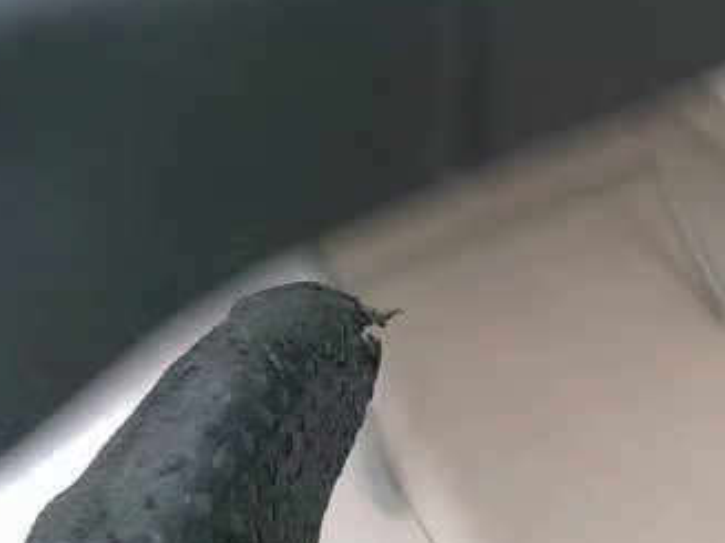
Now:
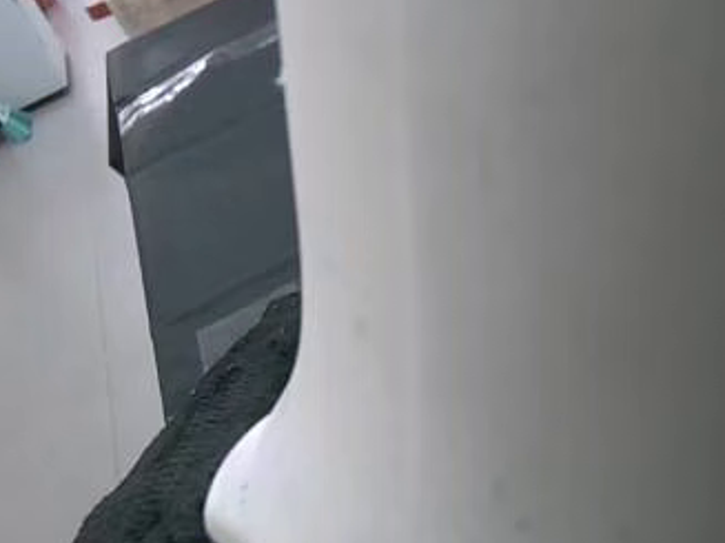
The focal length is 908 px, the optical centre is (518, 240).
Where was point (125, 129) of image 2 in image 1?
out of view
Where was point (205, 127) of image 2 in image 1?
out of view
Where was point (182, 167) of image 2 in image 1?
out of view
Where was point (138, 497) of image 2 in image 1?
on the gripper
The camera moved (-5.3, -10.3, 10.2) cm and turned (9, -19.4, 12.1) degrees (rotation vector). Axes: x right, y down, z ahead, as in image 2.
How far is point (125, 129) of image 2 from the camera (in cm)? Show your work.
Match in image 1: out of view, so can't triangulate
Depth by eye ~ 59.7 cm
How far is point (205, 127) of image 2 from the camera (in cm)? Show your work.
Match in image 1: out of view, so can't triangulate
Depth by eye ~ 54.2 cm
